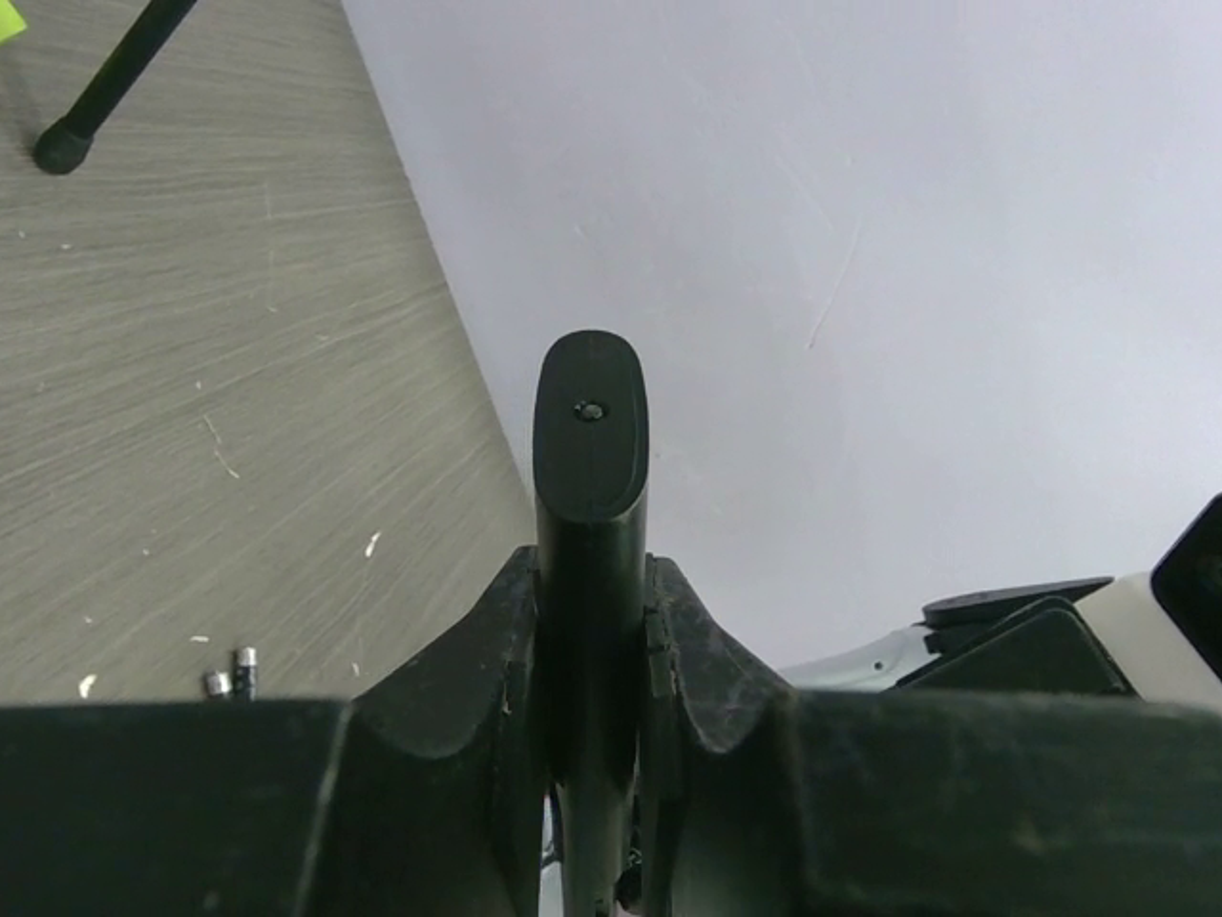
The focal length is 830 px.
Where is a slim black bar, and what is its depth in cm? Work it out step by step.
Pixel: (589, 438)
Endpoints: (539, 623), (642, 623)
Span in the image = 642 - 539 = 103 px
True span ≈ 1.3 cm
Distance from the camera = focal length * true span / span in the image = 830 * 1.3 / 103 = 10.5 cm
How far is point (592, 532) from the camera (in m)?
0.095
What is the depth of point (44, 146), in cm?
37.7
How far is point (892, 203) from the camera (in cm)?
72.4
